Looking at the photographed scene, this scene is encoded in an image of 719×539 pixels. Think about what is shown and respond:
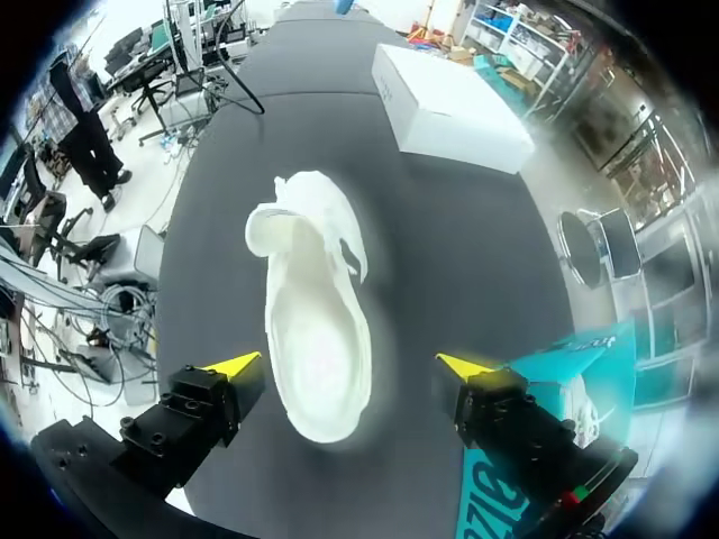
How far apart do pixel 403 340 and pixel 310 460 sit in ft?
0.612

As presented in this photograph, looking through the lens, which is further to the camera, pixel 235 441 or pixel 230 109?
pixel 230 109

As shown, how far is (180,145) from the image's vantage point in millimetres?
1256

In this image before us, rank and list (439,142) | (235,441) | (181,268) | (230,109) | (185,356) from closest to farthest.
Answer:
1. (235,441)
2. (185,356)
3. (181,268)
4. (439,142)
5. (230,109)

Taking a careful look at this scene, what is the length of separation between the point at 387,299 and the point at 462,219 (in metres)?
0.186

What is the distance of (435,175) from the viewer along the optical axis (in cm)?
36.6

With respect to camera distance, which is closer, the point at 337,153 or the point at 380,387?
the point at 380,387

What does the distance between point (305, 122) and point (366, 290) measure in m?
0.336

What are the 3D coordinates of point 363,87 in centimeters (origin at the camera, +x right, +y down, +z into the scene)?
(2.8, -45.6, 45.1)

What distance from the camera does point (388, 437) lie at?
0.749 feet

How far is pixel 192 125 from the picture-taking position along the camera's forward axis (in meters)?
1.310

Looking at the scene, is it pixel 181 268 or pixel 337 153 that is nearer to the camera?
pixel 181 268

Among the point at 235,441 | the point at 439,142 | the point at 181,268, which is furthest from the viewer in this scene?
the point at 439,142

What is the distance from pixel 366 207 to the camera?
0.326 metres

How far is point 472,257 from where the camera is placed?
321mm

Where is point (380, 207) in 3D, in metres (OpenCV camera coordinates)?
(0.040, -0.093, 0.329)

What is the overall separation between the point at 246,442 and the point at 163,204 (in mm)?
1524

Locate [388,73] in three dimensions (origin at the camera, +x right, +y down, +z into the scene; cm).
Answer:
(7.9, -43.2, 37.6)

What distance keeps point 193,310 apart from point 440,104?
0.478 m

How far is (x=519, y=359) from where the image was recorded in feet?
0.870

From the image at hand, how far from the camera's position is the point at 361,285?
28.7 centimetres

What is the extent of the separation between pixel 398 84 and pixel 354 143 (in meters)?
0.160

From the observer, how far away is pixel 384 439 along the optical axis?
0.227m
